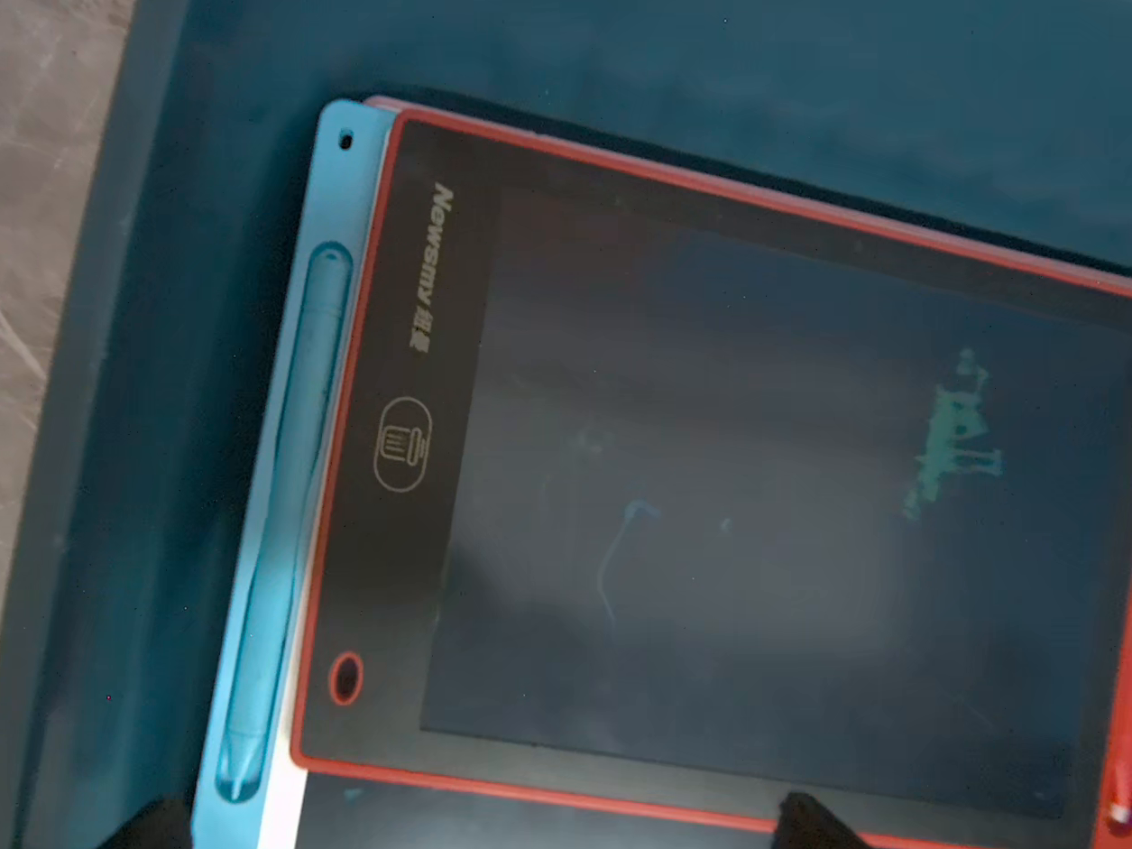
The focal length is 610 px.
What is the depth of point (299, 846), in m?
0.143
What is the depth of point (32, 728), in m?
0.091
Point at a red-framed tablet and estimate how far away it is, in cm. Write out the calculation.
Pixel: (764, 490)
Edges: (713, 823), (806, 201)
Size in pixels = √((806 - 713)² + (823 - 201)²) = 629 px
Actual size ≈ 14.9 cm
Depth = focal length × actual size / size in pixels = 610 × 14.9 / 629 = 14.4 cm
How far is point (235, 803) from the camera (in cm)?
14.2
